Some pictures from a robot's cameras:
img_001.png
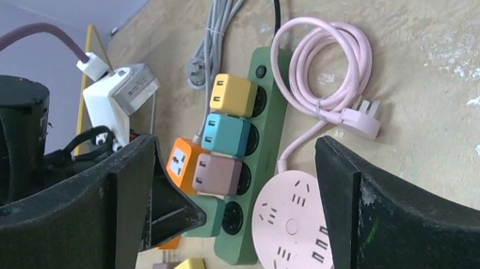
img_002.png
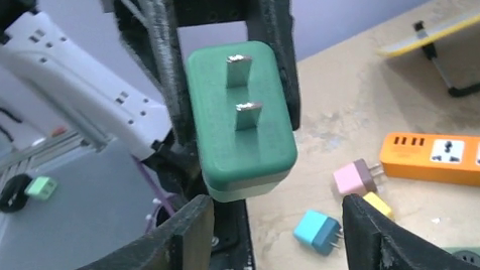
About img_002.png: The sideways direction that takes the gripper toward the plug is right.
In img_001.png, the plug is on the right.
